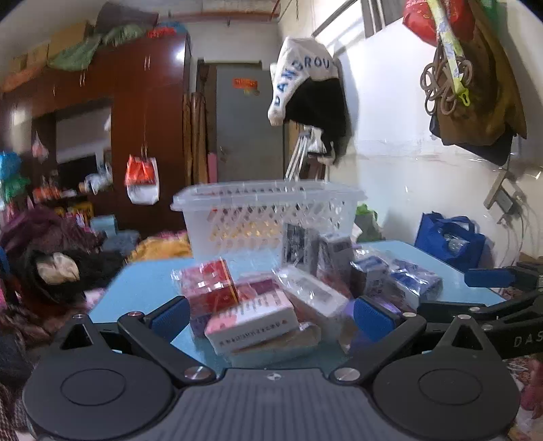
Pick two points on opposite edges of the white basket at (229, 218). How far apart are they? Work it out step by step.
Physical size ≈ 25.1 cm
Opposite edges: (185, 223), (356, 207)
Apparent size = √((356 - 185)² + (223 - 207)²) = 172 px
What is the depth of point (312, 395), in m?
0.05
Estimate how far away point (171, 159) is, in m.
2.26
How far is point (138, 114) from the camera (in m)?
2.03
